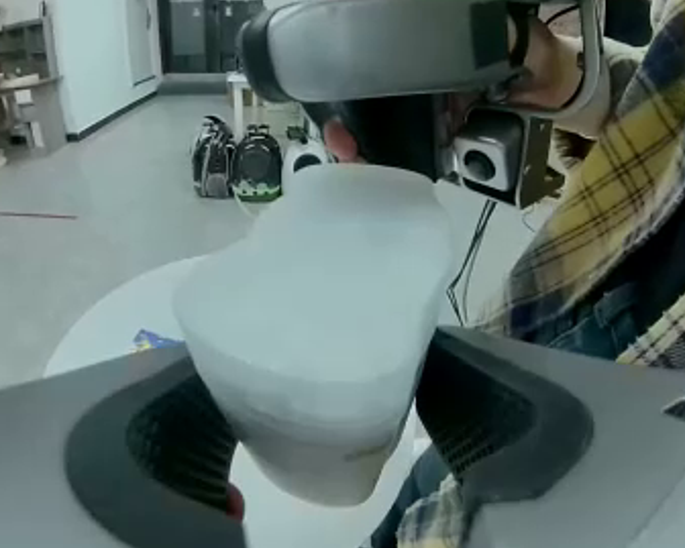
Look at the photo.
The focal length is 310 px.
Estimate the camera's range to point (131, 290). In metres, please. 0.458 metres.
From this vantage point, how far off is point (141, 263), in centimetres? 138.1 centimetres.
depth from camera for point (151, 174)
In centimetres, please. 199.9 centimetres.
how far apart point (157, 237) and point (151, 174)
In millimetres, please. 834 millimetres.
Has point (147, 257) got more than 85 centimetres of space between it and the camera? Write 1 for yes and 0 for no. 1
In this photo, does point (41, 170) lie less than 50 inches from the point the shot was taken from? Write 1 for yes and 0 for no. 0
